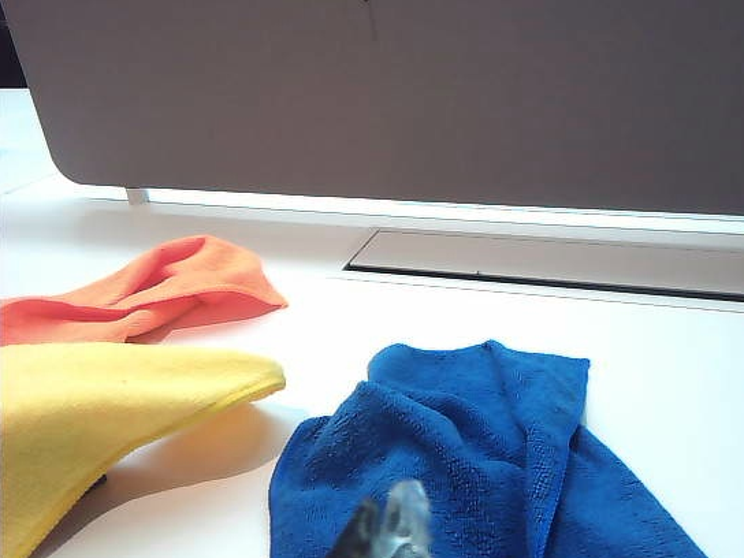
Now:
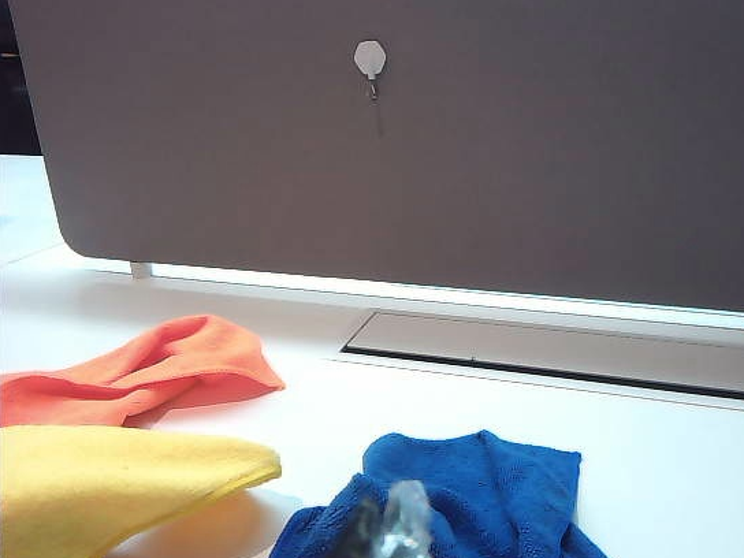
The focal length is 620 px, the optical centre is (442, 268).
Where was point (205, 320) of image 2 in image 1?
[203, 241]
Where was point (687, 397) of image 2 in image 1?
[697, 302]
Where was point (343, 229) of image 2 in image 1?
[341, 145]
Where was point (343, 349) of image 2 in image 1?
[346, 267]
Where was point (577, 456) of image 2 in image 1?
[586, 362]
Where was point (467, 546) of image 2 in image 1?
[474, 449]
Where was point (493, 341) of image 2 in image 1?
[498, 255]
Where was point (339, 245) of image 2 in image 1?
[337, 162]
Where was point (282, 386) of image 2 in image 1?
[284, 304]
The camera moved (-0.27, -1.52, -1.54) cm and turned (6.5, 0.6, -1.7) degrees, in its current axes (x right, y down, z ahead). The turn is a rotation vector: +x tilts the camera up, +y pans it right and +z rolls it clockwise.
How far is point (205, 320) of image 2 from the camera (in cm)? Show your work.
Same point in image 1: (203, 241)
Lens distortion: small
Without the rotation = (203, 241) rotated by (-6.5, -0.6, 1.7) degrees = (195, 304)
Disparity in y = 304 - 320 = -16 px
Pixels from centre = 304 - 268 = 36 px
Depth = (focal length * move down - pixels from centre * move ahead) / disparity = (620 * (-1.52) - 36 * (-1.54)) / (-16) = (-942.4 - (-55.44)) / (-16) = -886.96 / (-16) = 55.4 cm
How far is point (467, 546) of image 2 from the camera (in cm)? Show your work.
Same point in image 1: (474, 449)
Lens distortion: small
Without the rotation = (474, 449) rotated by (-6.5, -0.6, 1.7) degrees = (462, 529)
Disparity in y = 529 - 546 = -17 px
Pixels from centre = 529 - 268 = 261 px
Depth = (focal length * move down - pixels from centre * move ahead) / disparity = (620 * (-1.52) - 261 * (-1.54)) / (-17) = (-942.4 - (-401.94)) / (-17) = -540.46 / (-17) = 31.8 cm
